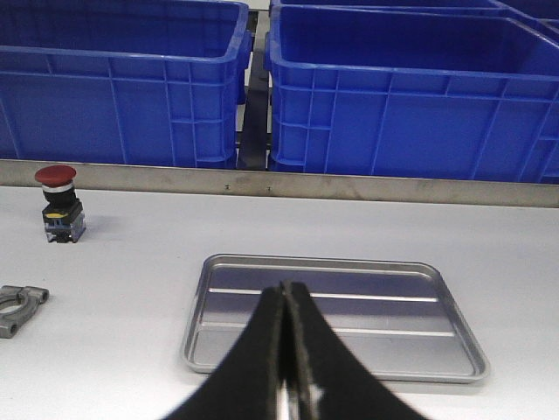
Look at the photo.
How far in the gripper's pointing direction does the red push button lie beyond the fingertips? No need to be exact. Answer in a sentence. In the pointing direction, the distance still to close between the jaws and the red push button is 32cm.
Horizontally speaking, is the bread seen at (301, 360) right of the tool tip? The camera can't see the bread from here.
